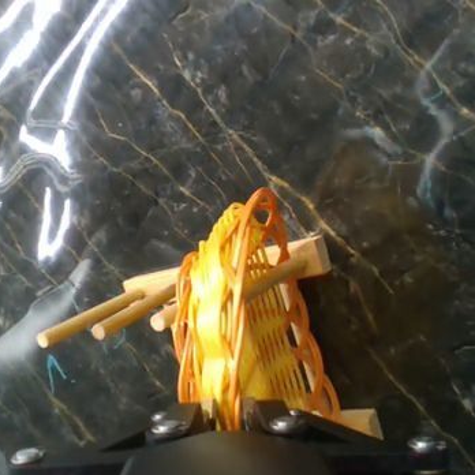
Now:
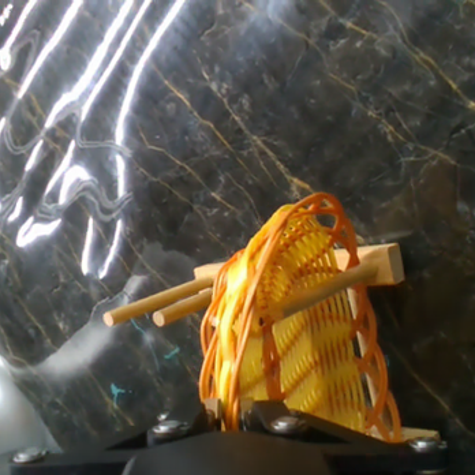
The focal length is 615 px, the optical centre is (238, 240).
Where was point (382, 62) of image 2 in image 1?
[373, 61]
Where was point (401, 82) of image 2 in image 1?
[393, 84]
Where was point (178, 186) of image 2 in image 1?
[142, 178]
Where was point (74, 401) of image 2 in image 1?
[15, 401]
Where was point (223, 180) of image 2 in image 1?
[193, 175]
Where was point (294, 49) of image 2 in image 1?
[278, 42]
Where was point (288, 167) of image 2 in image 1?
[267, 164]
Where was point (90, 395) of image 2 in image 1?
[33, 394]
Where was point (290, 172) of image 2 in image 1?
[268, 170]
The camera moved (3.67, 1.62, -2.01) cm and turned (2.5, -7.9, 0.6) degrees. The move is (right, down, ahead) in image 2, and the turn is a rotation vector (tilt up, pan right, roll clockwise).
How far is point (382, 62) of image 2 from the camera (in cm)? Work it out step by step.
Match in image 1: (373, 61)
Lens distortion: small
With the camera's turn undone = (373, 61) rotated by (-2.5, 7.9, -0.6) degrees = (461, 81)
Parallax in x = 461 - 382 = 79 px
Pixels from centre = 461 - 238 = 223 px
Depth = (focal length · move right - pixels from centre · move ahead) / parallax = (615 · 3.67 - 223 · (-2.01)) / 79 = (2257.05 - (-448.23)) / 79 = 2705.28 / 79 = 34.2 cm
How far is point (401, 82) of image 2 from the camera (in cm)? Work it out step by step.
Match in image 1: (393, 84)
Lens distortion: small
With the camera's turn undone = (393, 84) rotated by (-2.5, 7.9, -0.6) degrees = (483, 104)
Parallax in x = 483 - 401 = 82 px
Pixels from centre = 483 - 238 = 245 px
Depth = (focal length · move right - pixels from centre · move ahead) / parallax = (615 · 3.67 - 245 · (-2.01)) / 82 = (2257.05 - (-492.45)) / 82 = 2749.5 / 82 = 33.5 cm
